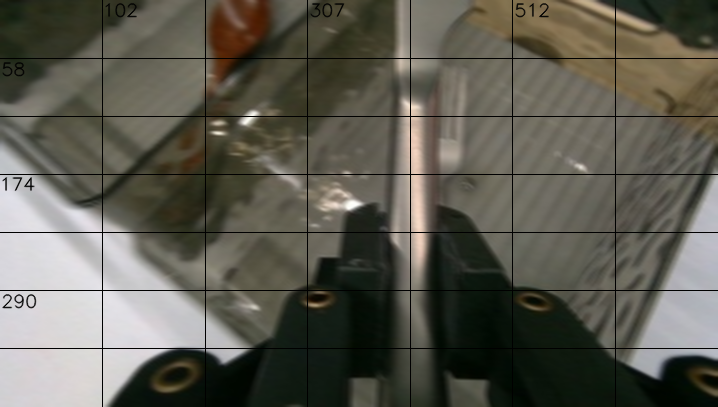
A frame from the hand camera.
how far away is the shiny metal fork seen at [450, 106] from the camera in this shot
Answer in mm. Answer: 241 millimeters.
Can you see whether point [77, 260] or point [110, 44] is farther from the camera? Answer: Point [110, 44].
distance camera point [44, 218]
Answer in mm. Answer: 232 millimeters.
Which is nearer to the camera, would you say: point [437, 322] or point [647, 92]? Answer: Point [437, 322].
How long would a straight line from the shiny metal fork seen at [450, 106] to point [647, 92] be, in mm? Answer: 119 millimeters.
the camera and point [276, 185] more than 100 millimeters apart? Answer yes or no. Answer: Yes.
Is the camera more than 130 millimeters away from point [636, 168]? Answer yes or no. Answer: Yes.
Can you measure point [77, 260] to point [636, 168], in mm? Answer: 317 millimeters.
